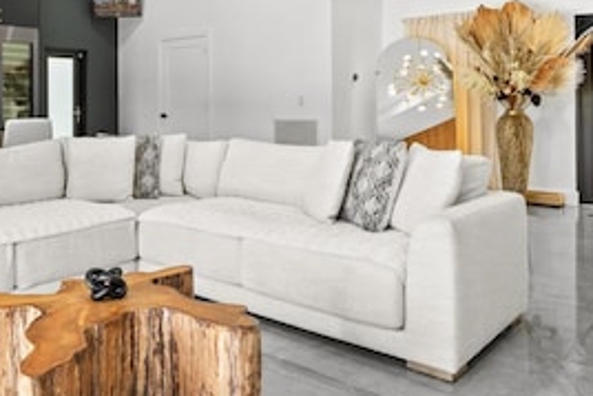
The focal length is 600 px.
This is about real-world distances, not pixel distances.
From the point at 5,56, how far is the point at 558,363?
5.85 meters

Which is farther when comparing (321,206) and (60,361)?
(321,206)

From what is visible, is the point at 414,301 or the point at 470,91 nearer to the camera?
the point at 414,301

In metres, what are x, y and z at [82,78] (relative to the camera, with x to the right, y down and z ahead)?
(-2.89, -1.60, 7.63)

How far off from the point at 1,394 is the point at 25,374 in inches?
23.4

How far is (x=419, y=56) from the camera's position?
7002 mm

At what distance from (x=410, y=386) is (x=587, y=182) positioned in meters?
4.78

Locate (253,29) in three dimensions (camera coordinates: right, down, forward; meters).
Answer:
(-0.51, -1.92, 6.67)

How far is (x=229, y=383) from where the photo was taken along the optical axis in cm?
175

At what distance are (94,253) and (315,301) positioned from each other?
3.93 ft

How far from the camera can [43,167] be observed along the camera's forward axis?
11.9ft

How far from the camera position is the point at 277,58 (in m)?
6.55

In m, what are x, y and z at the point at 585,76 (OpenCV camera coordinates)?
(2.72, -1.24, 6.41)

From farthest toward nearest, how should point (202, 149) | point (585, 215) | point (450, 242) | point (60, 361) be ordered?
point (585, 215), point (202, 149), point (450, 242), point (60, 361)

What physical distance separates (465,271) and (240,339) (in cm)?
117

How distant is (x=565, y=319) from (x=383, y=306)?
1.18 metres

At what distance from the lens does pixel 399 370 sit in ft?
8.71

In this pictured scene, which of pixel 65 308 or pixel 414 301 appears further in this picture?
pixel 414 301

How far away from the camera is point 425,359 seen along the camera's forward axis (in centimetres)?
259

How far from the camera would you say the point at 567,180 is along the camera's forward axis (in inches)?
261

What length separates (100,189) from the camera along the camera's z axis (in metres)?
3.79

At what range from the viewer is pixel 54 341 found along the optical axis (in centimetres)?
155

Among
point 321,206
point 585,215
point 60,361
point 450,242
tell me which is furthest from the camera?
point 585,215
